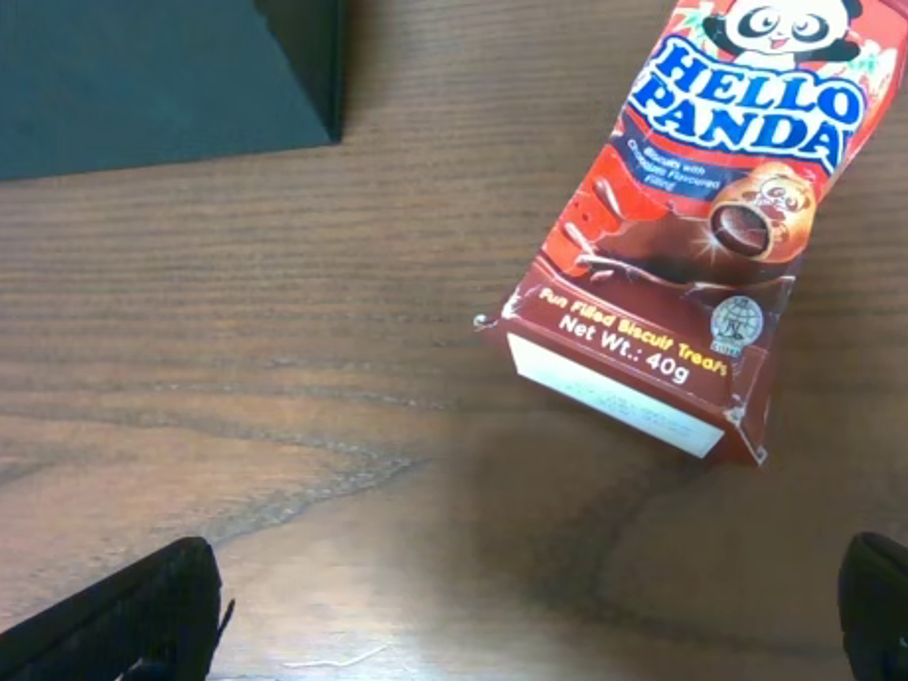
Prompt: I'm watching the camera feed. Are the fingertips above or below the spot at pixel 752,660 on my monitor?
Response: above

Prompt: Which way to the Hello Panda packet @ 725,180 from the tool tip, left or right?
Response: right

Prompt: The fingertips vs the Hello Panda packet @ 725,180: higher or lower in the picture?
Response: lower

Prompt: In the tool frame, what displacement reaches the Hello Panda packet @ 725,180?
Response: right: 4.7 centimeters, up: 4.6 centimeters, forward: 8.1 centimeters

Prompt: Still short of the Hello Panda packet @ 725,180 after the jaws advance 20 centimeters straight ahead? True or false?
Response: false

